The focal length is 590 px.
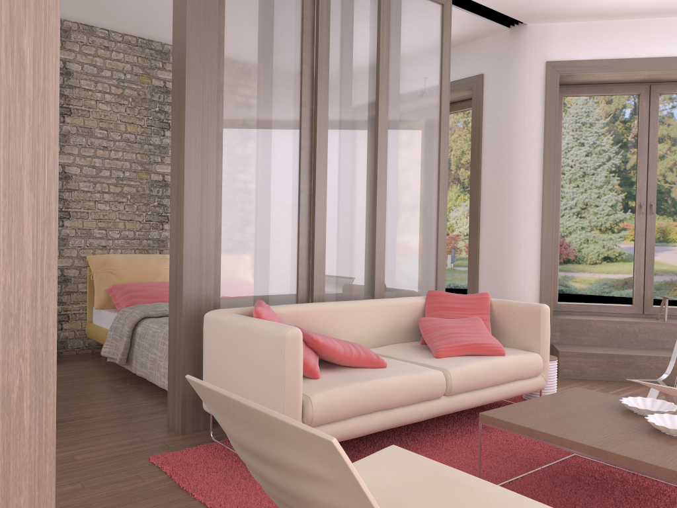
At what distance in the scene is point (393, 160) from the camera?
451 cm

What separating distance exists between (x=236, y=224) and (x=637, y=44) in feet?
13.5

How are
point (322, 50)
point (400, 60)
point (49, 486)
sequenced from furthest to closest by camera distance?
point (400, 60) > point (322, 50) > point (49, 486)

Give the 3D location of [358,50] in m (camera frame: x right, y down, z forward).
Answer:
(0.14, -1.50, 4.32)

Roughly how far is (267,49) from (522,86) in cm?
279

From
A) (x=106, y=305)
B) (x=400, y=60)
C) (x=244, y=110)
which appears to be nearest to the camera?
(x=244, y=110)

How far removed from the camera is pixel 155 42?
619 cm

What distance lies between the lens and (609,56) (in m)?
5.40

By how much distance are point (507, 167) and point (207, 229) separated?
333 cm

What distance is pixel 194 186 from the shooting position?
3.46 m

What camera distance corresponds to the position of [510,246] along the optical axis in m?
5.67

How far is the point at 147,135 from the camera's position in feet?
20.2

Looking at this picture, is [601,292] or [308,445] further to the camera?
[601,292]

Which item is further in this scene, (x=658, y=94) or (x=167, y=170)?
(x=167, y=170)

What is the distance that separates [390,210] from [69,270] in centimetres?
329

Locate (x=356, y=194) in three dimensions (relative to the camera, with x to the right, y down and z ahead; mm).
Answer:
(130, -444, 4346)

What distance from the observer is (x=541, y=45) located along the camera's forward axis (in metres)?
5.51

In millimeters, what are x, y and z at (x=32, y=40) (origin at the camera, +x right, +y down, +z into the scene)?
(-256, -179, 491)

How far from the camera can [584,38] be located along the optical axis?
17.8 feet

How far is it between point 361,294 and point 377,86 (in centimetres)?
156

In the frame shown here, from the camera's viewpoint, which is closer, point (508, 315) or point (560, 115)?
point (508, 315)

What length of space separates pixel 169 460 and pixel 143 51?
4.59m

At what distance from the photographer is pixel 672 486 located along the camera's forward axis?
9.21 feet
